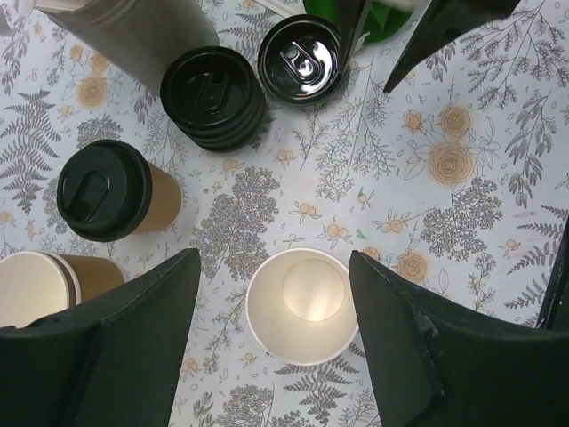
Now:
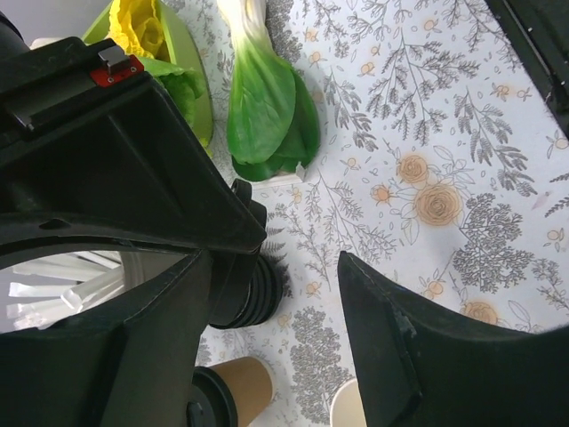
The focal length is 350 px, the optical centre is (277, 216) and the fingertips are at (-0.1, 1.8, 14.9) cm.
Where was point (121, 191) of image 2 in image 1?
out of view
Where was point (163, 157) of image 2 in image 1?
out of view
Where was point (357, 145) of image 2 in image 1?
[427, 64]
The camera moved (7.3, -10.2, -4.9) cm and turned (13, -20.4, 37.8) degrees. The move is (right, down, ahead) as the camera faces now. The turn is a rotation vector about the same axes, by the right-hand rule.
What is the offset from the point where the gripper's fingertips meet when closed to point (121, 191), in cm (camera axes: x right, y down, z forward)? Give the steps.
Same point in image 1: out of view, so can't triangulate
Depth by eye ≈ 13.1 cm
Right of the camera = (x - centre x) · depth / focal length = (121 - 277) · 13.1 / 350 = -5.8 cm
Down from the camera = (y - centre y) · depth / focal length = (191 - 216) · 13.1 / 350 = -0.9 cm
Offset = (right, down, depth) - fingertips = (-5.8, -0.9, 13.1) - (-0.1, 1.8, 14.9) = (-5.7, -2.7, -1.8) cm
Between the fingers? no
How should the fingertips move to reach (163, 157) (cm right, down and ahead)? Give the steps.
Same point in image 1: out of view, so can't triangulate
Depth by eye ≈ 14.0 cm
Right of the camera = (x - centre x) · depth / focal length = (163 - 277) · 14.0 / 350 = -4.6 cm
Down from the camera = (y - centre y) · depth / focal length = (157 - 216) · 14.0 / 350 = -2.4 cm
Offset = (right, down, depth) - fingertips = (-4.6, -2.4, 14.0) - (-0.1, 1.8, 14.9) = (-4.5, -4.2, -0.9) cm
Between the fingers? no
